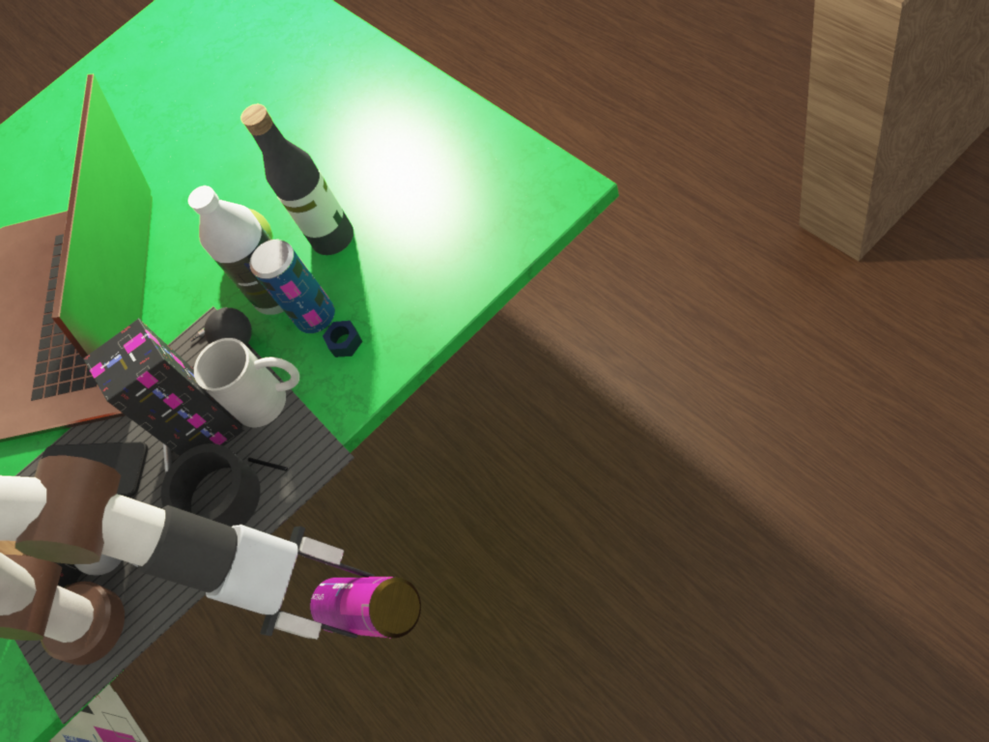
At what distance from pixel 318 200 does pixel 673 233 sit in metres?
1.144

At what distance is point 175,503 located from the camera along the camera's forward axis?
107.5 centimetres

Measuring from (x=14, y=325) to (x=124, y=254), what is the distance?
21.2 cm

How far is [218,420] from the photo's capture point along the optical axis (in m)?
1.104

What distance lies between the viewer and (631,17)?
2.456 m

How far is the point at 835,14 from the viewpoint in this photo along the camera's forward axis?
1.519 metres

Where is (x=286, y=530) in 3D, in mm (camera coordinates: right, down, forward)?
(-434, 333, 2007)

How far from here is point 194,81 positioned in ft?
4.801

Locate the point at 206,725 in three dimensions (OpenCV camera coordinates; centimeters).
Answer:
(-55.5, 68.1, 185.3)

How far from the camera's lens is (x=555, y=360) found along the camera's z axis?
204.5cm

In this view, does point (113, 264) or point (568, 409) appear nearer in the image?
point (113, 264)

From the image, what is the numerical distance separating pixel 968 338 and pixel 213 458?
1456 mm

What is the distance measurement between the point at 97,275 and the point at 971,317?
158.3 centimetres

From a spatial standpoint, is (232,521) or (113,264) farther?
(113,264)

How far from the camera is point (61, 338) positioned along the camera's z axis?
1.263m

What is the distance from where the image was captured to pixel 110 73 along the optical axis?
4.983 feet

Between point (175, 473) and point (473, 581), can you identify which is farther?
point (473, 581)
